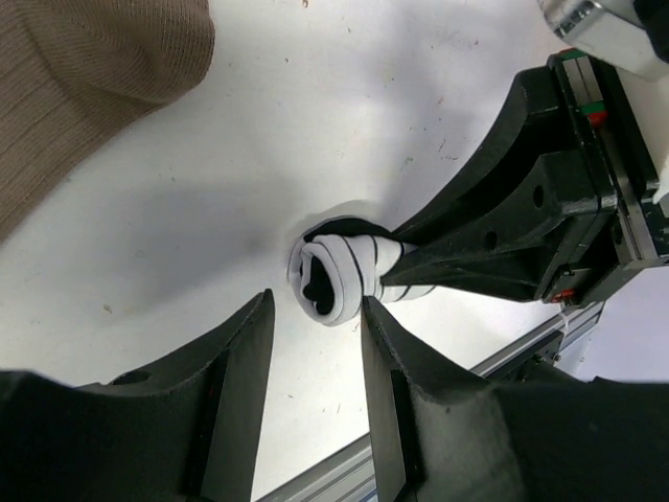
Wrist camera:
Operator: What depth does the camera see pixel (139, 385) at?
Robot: 66 mm
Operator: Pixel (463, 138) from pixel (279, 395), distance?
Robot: 197 mm
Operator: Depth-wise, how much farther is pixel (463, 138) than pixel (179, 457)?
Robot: 202 mm
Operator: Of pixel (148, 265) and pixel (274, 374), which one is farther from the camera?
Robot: pixel (274, 374)
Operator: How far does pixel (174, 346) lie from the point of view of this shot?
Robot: 181 mm
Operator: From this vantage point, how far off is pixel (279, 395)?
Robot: 238 mm
